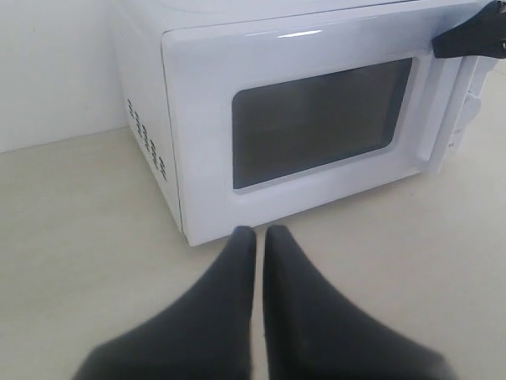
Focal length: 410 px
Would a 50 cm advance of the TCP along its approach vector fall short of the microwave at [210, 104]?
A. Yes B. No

B. No

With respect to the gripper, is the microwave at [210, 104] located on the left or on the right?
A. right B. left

B. left

